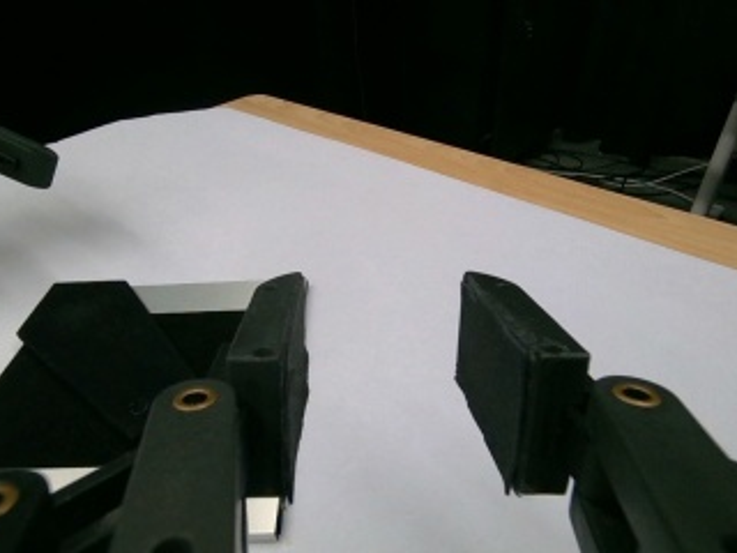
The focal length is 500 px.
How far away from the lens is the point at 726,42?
1.719 metres

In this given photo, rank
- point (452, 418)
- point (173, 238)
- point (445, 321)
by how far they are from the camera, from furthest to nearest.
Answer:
point (173, 238)
point (445, 321)
point (452, 418)

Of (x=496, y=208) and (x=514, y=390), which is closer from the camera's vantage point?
(x=514, y=390)

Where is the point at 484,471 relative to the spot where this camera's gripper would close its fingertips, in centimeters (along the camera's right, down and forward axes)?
(4.5, 7.4, 9.6)

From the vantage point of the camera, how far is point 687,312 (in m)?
0.285

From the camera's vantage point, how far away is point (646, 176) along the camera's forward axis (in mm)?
1915

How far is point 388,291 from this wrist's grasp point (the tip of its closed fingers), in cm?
19.2

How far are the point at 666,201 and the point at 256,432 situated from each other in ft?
6.529

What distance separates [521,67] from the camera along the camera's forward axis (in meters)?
1.686

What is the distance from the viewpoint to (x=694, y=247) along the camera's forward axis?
0.357 meters

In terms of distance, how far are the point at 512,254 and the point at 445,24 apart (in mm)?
1444

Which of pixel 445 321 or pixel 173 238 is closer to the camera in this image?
pixel 445 321

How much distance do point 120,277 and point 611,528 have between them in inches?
12.83

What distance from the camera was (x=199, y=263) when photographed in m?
0.335

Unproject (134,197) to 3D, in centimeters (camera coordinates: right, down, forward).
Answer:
(-20.2, -6.9, 42.0)

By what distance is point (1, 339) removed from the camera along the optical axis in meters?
0.278

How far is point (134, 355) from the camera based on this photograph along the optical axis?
258mm

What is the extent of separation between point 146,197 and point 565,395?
41.8cm

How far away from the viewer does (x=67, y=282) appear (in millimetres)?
314

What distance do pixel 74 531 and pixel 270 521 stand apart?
0.147 meters

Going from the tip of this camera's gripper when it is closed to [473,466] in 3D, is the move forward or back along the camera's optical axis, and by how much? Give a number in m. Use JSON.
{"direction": "forward", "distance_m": 0.097}

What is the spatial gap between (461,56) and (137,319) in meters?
1.542

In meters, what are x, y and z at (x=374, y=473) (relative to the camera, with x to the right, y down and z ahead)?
(0.002, 0.082, 0.208)

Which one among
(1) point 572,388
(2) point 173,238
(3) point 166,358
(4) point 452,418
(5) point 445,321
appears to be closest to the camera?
(1) point 572,388

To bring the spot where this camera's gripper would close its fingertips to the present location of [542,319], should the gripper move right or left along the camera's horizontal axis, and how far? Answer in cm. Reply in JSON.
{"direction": "right", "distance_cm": 2.6}

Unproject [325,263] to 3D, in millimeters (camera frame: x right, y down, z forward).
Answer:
(-28, -8, 329)
